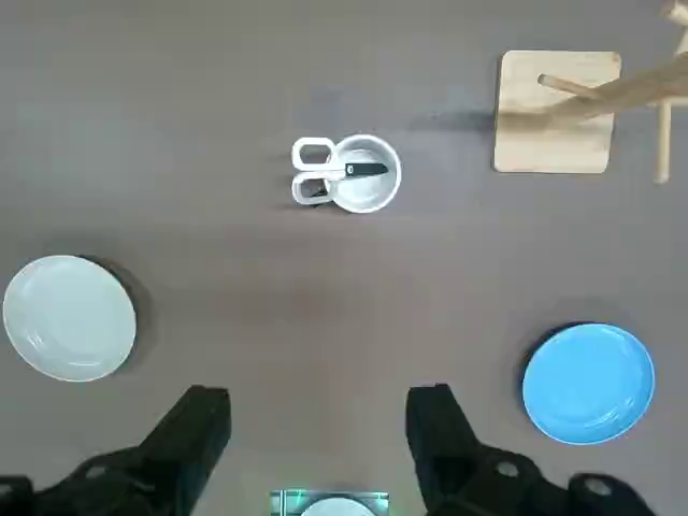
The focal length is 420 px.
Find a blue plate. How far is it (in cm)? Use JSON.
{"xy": [589, 384], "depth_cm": 64.1}
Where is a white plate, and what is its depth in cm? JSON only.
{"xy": [69, 317], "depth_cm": 64.2}
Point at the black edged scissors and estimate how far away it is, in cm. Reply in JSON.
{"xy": [315, 171], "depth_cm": 49.1}
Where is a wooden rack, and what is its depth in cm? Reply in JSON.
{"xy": [556, 106], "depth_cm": 56.1}
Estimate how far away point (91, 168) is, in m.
0.60
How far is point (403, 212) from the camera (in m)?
0.61
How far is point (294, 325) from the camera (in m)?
0.64
